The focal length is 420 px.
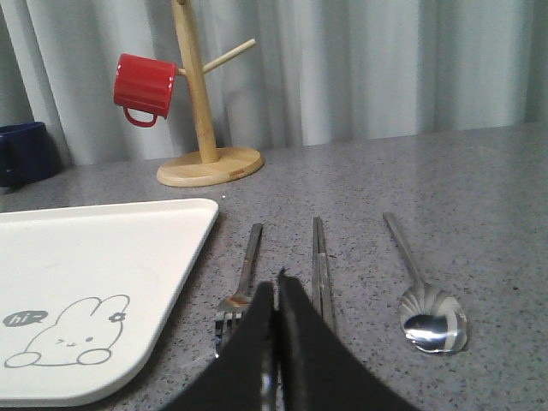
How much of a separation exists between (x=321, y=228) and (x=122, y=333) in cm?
19.0

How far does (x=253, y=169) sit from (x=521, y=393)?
1.332ft

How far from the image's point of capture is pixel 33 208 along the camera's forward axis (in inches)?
20.45

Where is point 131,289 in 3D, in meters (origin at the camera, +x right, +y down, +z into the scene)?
(-0.106, 0.071, 0.322)

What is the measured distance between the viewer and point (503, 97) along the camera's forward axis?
621 mm

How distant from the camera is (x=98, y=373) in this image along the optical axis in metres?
0.24

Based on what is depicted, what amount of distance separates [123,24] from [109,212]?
1.034ft

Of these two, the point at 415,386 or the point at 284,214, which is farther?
the point at 284,214

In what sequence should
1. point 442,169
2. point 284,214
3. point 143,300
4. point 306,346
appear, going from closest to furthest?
point 306,346, point 143,300, point 284,214, point 442,169

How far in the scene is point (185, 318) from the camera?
0.927 feet

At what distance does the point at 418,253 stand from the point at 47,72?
2.013 ft

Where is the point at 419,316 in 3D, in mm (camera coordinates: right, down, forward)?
(89, 73, 255)

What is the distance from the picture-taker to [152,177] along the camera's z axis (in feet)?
1.94

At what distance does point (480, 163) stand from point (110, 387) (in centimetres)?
45.7

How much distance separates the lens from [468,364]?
0.22 meters

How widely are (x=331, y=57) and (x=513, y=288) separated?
427 mm

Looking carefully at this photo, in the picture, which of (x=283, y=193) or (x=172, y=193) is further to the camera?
(x=172, y=193)

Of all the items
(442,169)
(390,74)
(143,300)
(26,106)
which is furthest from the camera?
(26,106)

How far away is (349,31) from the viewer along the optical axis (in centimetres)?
60.6

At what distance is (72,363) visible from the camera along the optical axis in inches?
9.93

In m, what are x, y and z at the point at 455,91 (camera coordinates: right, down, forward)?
(0.274, -0.155, 0.631)

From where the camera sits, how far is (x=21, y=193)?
1.903 feet

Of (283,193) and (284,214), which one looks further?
(283,193)
